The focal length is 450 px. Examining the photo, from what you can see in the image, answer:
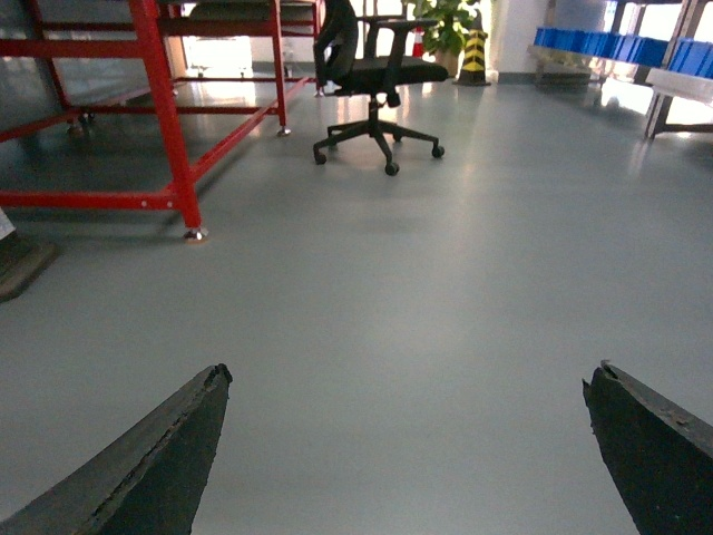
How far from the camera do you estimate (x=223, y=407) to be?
103mm

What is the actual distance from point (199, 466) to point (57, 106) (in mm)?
3222

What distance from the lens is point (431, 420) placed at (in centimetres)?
83.6

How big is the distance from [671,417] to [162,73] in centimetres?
138.9

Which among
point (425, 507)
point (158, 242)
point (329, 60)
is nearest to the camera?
point (425, 507)

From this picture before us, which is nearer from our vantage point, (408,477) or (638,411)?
(638,411)

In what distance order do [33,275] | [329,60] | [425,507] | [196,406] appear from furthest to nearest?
[329,60] > [33,275] > [425,507] > [196,406]

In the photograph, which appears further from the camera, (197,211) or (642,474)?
(197,211)

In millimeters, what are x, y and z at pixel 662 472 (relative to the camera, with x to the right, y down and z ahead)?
(52, 34, 77)

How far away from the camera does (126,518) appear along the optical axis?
0.068m

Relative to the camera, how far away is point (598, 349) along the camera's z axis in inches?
39.54

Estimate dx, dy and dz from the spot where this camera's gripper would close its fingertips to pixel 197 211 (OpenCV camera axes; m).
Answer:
(-0.540, -0.237, 1.334)

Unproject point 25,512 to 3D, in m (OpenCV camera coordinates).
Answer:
(-0.048, 0.033, 0.063)

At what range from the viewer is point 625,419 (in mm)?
86

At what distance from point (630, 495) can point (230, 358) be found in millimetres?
962

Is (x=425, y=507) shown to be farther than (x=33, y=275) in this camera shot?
No

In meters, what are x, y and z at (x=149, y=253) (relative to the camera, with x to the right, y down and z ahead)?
(-0.661, -0.076, 1.384)

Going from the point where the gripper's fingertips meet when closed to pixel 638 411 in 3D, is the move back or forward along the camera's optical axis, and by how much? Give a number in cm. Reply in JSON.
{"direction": "back", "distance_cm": 1.9}

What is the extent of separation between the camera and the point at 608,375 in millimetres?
92

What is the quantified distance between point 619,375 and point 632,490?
2.2 centimetres

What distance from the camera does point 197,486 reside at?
8.9cm

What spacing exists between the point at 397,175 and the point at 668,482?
2017mm

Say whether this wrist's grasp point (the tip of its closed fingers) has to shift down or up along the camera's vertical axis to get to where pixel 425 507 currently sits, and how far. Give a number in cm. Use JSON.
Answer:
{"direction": "down", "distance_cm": 33.4}

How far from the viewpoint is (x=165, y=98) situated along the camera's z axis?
1.219 meters

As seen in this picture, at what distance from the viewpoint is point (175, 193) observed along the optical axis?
147.7cm

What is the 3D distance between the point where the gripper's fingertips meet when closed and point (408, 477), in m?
0.708
